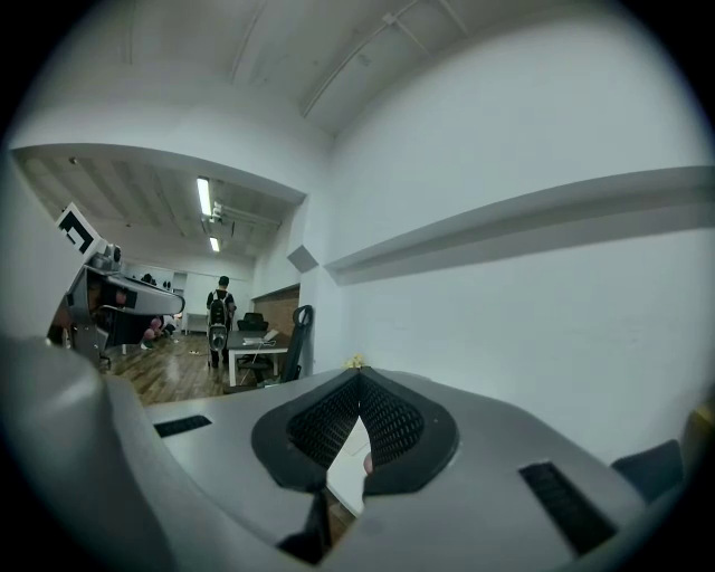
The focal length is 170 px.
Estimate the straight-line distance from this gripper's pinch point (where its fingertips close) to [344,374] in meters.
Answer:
0.009

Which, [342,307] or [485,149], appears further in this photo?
[342,307]

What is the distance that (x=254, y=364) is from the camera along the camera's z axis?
1.209m

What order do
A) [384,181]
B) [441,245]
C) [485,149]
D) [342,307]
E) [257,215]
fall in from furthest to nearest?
[257,215] → [342,307] → [384,181] → [441,245] → [485,149]

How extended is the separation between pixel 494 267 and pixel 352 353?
0.978 meters

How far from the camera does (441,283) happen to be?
725 mm

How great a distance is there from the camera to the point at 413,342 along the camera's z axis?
2.595ft

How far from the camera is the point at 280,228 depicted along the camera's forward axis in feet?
9.965

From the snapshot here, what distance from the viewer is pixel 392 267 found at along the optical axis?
0.961 meters

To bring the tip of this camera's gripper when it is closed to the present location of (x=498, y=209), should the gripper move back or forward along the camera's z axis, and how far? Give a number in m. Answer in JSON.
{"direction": "forward", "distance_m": 0.360}

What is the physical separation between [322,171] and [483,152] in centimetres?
145.8

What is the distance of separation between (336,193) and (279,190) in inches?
20.26

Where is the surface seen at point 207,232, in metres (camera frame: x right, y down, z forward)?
(-3.877, -1.353, 3.344)

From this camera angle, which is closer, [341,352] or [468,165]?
[468,165]

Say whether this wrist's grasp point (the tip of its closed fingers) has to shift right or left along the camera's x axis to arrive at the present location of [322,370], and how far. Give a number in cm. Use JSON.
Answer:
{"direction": "left", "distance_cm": 26.9}

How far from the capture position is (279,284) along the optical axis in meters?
2.411

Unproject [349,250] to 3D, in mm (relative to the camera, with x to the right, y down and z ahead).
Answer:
(-63, -220, 1039)

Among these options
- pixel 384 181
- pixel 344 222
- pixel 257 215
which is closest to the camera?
pixel 384 181

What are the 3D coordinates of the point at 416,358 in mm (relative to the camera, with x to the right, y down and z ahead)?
(279, 354, 767)

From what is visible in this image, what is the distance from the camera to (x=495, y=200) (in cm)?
43.2

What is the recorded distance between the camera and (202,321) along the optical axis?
4333 mm

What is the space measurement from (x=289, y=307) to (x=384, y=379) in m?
2.509

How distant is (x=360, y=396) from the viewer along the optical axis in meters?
0.099

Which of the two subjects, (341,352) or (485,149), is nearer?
(485,149)

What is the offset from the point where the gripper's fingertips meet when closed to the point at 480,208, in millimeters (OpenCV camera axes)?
(429, -322, 375)

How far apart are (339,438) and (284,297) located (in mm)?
2831

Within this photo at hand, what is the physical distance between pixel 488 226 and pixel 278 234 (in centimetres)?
340.0
